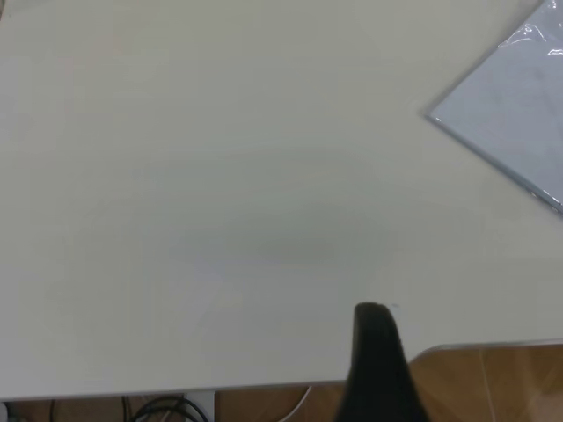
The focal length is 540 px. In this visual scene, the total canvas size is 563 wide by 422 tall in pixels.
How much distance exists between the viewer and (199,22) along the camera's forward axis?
619 millimetres

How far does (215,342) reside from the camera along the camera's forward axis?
18.21 inches

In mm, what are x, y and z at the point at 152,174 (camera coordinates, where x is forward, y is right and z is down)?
(534, -133, -43)

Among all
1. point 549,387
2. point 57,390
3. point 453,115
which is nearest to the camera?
point 57,390

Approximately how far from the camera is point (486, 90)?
56.5 cm

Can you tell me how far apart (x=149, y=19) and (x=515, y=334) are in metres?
0.505

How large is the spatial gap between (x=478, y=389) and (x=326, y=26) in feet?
3.254

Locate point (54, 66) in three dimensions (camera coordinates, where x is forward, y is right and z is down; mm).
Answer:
(593, -253, -165)

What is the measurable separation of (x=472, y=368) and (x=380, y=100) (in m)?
0.936

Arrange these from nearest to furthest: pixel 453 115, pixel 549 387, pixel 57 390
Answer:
pixel 57 390, pixel 453 115, pixel 549 387

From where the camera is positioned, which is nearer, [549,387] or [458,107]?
[458,107]

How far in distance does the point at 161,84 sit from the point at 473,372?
3.438 feet

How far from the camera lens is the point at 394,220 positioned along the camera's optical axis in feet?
1.677

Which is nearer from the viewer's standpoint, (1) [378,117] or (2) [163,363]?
(2) [163,363]

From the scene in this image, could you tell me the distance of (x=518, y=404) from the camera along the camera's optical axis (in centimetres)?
125.6

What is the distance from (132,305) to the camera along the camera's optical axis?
477 millimetres

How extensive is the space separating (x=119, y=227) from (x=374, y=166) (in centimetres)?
25.4

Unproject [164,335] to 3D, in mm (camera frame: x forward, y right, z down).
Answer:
(465, -106, 102)

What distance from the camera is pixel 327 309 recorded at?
474 millimetres

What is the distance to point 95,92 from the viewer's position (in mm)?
578

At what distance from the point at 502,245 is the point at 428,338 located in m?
0.115

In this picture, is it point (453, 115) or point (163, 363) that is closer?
point (163, 363)

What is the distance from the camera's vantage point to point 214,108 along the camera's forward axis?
56.8cm
